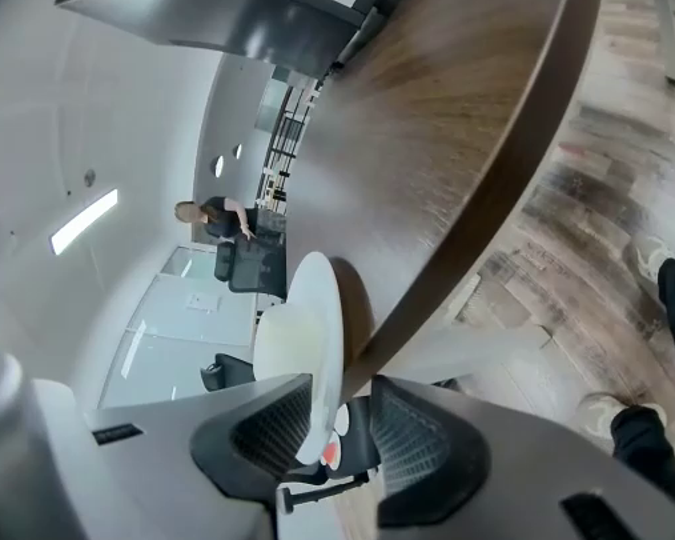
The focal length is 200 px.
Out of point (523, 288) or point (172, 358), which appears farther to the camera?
point (172, 358)

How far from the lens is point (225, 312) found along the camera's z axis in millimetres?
2676

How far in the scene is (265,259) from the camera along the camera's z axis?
5.475 feet

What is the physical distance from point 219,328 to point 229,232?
4.938 feet

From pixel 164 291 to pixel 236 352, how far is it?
5.113ft

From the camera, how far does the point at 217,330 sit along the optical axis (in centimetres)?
242.3

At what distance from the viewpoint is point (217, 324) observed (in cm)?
248.4

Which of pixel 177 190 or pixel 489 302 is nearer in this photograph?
pixel 489 302

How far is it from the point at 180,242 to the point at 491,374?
190.67 inches

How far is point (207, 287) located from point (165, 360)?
1.320 meters

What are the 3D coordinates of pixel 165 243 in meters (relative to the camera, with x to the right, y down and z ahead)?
(-3.357, -0.558, 3.273)

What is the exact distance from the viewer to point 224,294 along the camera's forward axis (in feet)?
9.627

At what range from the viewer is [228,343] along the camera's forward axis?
233.8 centimetres

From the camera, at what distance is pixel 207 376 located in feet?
3.799

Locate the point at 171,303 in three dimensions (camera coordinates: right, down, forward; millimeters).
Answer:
(-2414, 452, 2431)

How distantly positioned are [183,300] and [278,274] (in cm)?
201.0

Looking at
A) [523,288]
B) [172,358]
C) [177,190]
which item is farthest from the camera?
[177,190]

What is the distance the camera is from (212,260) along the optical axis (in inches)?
139.88

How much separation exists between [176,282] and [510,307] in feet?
12.652

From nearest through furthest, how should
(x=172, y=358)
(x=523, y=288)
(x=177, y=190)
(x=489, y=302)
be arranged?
1. (x=523, y=288)
2. (x=489, y=302)
3. (x=172, y=358)
4. (x=177, y=190)

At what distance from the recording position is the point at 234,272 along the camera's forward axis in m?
1.604

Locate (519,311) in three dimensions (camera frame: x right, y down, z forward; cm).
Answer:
(64.5, 13.9, 55.3)
